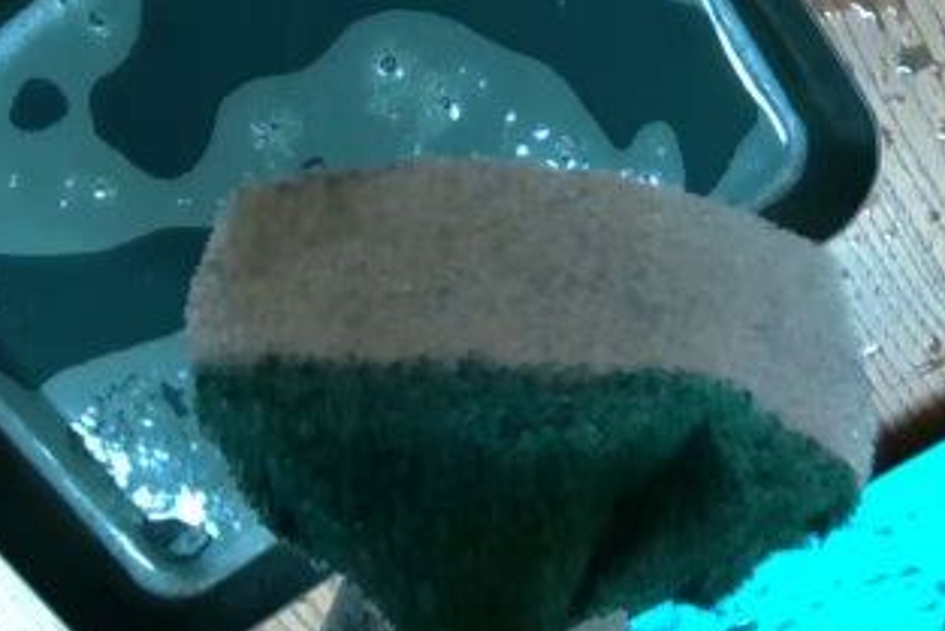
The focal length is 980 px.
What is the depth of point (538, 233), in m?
0.07
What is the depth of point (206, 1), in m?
0.28
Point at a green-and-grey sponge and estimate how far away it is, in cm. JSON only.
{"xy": [532, 369], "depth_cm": 6.6}
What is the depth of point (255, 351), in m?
0.07
